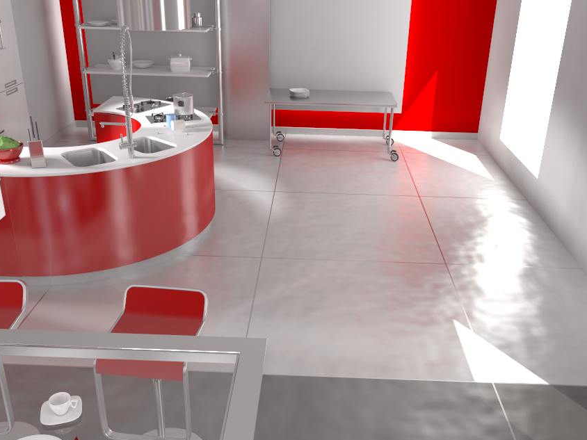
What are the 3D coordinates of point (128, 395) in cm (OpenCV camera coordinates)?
(-53, 56, 198)

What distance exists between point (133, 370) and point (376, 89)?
20.8ft

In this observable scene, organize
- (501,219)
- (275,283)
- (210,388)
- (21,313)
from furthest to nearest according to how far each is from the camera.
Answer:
1. (501,219)
2. (275,283)
3. (21,313)
4. (210,388)

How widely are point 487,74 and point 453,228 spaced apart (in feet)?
10.4

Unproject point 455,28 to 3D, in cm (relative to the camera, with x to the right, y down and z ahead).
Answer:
(205, -242, 778)

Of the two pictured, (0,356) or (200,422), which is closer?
(200,422)

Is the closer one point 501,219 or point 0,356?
point 0,356

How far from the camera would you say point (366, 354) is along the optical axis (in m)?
3.86

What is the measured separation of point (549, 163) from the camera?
573 centimetres

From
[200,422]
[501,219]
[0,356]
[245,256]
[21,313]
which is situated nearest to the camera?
[200,422]

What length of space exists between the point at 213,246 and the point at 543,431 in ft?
9.65

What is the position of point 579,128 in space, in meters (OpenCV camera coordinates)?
(2.39, -0.76, 5.10)

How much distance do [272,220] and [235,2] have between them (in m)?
3.16

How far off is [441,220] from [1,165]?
12.3 ft

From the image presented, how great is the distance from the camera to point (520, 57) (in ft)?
22.7

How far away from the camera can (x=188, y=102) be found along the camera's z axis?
18.1 feet

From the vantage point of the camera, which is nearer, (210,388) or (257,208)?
(210,388)

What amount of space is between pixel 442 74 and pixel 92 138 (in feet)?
15.0

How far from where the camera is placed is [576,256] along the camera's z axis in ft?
16.7

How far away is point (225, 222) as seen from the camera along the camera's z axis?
5677mm

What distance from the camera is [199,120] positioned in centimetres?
555

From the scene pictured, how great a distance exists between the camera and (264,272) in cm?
482

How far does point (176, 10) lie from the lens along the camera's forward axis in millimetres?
5246
